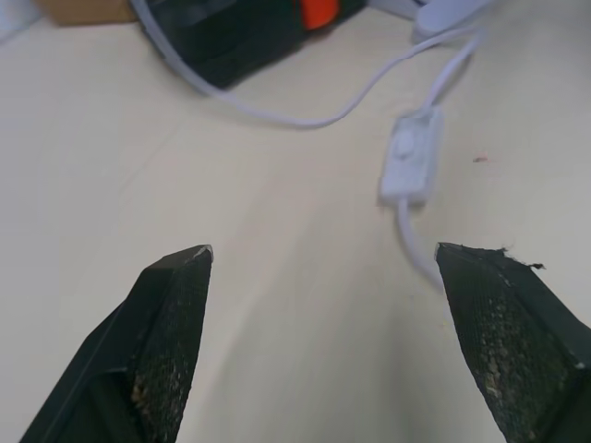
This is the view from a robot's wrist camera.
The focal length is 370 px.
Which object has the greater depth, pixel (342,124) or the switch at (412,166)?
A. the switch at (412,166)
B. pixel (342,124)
B
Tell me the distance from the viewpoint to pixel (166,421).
3 inches
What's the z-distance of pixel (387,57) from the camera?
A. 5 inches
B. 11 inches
B
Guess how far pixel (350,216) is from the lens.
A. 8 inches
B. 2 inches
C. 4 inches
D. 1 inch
A
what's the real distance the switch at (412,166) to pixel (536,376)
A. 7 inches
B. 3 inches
A
